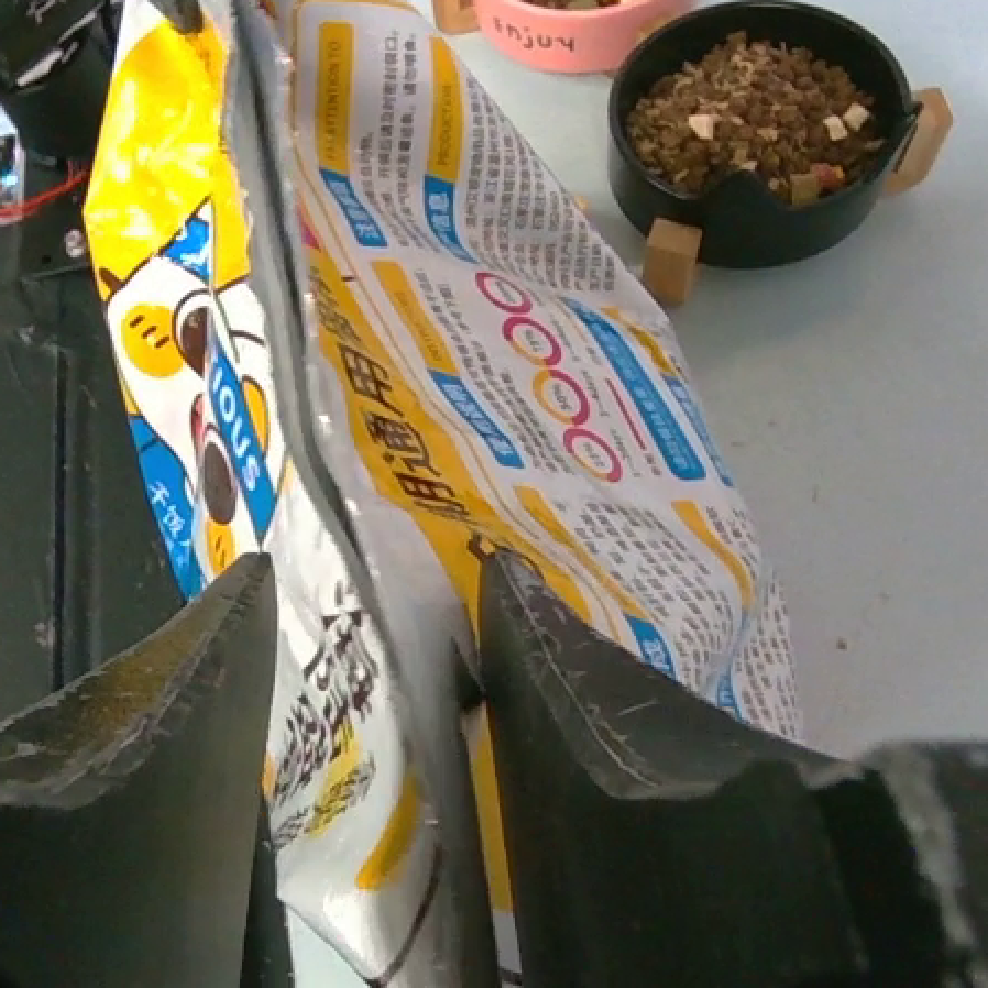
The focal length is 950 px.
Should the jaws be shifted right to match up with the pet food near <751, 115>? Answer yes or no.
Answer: yes
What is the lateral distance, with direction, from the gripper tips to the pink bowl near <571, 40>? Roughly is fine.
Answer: Close to 96 mm to the right.
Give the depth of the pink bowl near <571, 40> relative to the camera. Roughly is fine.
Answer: The camera is 474 mm from the pink bowl near <571, 40>.
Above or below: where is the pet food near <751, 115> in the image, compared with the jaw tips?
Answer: In the image, the pet food near <751, 115> is above the jaw tips.
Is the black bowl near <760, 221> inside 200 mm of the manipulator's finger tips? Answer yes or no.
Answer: no
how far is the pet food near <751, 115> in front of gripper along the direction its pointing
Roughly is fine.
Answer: 303 mm from the fingertips.
